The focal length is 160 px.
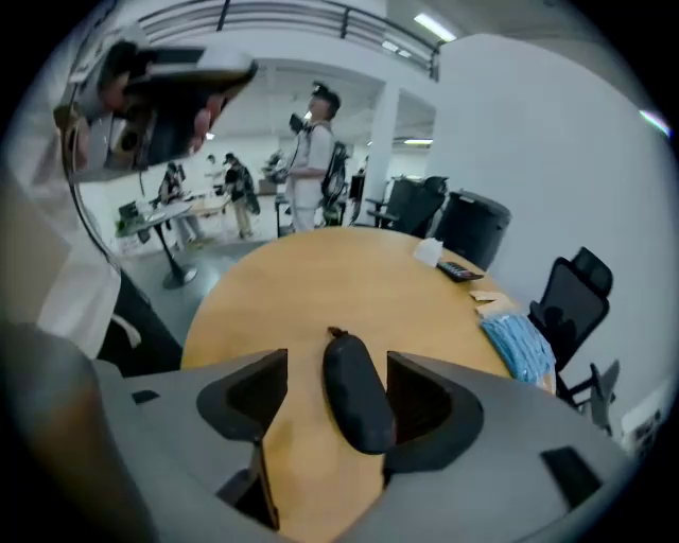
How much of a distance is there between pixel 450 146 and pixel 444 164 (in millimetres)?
261

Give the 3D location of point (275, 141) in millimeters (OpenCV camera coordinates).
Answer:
(-2021, -4117, 4053)

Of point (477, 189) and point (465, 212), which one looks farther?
point (477, 189)

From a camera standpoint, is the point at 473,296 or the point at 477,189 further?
the point at 477,189

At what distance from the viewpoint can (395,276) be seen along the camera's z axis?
0.439 meters

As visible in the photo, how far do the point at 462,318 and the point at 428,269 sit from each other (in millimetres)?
210

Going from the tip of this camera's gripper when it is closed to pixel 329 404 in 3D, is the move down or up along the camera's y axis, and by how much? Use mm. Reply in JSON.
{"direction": "down", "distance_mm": 119}

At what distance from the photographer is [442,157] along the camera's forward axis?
5.533 feet

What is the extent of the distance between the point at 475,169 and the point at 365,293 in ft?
7.204

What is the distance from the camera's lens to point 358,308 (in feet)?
1.065

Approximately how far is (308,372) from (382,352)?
12.3 centimetres

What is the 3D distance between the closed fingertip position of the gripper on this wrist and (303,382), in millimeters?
138

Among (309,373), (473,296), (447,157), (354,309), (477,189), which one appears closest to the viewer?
(309,373)

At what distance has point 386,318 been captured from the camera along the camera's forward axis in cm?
30.8

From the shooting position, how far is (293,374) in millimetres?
199

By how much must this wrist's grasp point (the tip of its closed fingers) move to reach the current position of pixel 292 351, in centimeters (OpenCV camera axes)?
(-6.6, 7.1, 12.2)

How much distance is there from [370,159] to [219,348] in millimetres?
2336

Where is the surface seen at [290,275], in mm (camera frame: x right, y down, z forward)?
(-122, 9, 387)

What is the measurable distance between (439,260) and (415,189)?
137.7cm

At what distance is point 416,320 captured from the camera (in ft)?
1.018

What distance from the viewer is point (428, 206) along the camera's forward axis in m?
1.101

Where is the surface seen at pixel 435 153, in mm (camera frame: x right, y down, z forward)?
(1366, -1683, 1768)

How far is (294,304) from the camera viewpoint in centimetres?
31.0

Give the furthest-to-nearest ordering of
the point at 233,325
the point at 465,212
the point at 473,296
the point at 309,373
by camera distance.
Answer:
the point at 465,212 → the point at 473,296 → the point at 233,325 → the point at 309,373

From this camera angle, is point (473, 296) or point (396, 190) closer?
point (473, 296)

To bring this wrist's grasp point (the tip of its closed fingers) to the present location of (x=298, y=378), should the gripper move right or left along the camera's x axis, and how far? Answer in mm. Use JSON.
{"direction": "left", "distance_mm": 50}

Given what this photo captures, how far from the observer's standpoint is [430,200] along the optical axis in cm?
109.7
